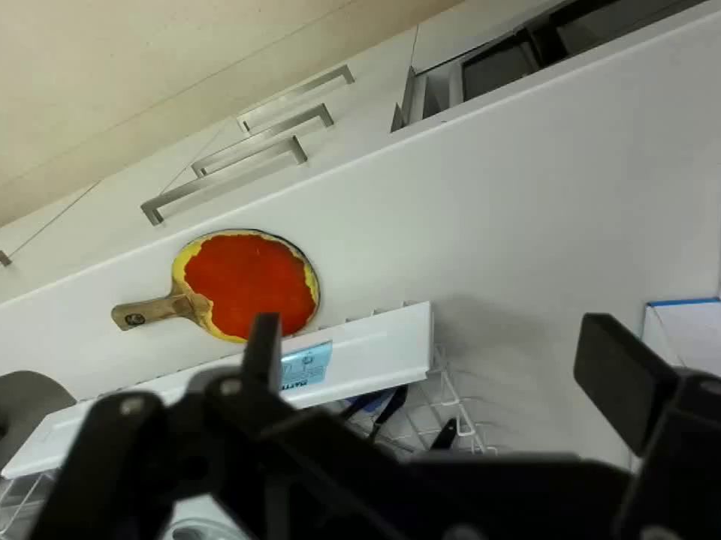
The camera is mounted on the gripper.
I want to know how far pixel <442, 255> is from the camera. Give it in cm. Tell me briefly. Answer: From where the picture was taken, pixel <442, 255> is about 56.6 cm away.
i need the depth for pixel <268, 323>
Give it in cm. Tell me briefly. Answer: The estimated depth of pixel <268, 323> from the camera is 14.7 cm.
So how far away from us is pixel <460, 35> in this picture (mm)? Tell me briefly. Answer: In camera coordinates, pixel <460, 35> has a depth of 1045 mm.
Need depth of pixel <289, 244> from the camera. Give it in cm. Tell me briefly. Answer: The estimated depth of pixel <289, 244> from the camera is 58.3 cm.
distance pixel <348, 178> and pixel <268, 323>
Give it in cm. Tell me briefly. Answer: A string stretched from pixel <348, 178> to pixel <268, 323> would measure 39.3 cm.
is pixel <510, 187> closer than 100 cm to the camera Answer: Yes.
